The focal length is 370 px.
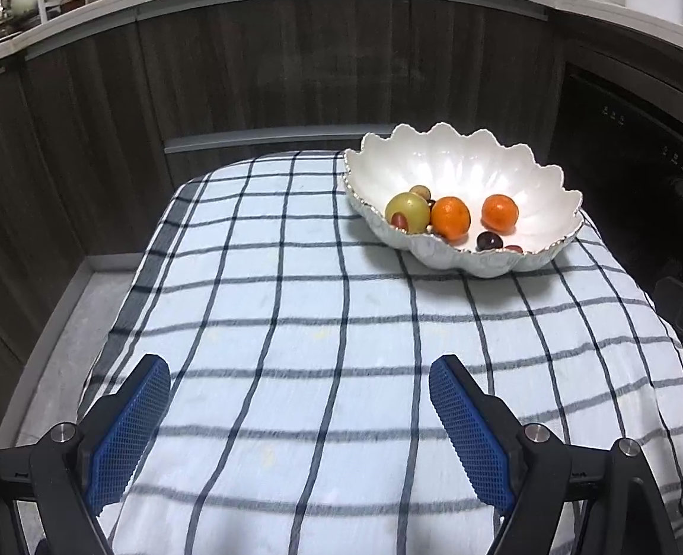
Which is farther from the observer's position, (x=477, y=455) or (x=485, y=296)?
(x=485, y=296)

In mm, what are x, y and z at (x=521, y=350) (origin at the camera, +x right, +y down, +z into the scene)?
(157, 63, 285)

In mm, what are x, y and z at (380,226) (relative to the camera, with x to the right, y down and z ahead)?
(36, -46, 328)

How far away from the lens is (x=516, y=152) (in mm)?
442

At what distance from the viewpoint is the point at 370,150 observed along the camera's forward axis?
44.6cm

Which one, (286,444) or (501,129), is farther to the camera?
(501,129)

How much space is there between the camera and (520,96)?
2.470 ft

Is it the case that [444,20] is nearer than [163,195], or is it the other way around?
[444,20]

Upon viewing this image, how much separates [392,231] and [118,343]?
0.263 metres

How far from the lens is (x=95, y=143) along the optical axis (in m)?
0.722

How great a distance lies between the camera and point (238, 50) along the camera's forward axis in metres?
0.639

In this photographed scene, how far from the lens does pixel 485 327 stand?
12.03 inches

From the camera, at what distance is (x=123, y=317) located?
0.294m

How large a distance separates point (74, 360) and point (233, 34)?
901 mm

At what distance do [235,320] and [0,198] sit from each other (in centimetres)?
76.6

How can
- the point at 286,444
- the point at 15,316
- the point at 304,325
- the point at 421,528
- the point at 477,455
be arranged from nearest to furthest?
1. the point at 477,455
2. the point at 421,528
3. the point at 286,444
4. the point at 304,325
5. the point at 15,316

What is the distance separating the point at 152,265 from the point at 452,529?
1.181 feet

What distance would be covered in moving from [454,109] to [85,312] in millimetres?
1155

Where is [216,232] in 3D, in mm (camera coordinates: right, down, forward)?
(-143, -51, 397)

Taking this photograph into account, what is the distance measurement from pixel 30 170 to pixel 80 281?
399 mm

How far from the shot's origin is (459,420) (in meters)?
0.092

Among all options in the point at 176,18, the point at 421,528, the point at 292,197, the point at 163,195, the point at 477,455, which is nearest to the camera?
the point at 477,455

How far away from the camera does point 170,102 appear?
694 millimetres
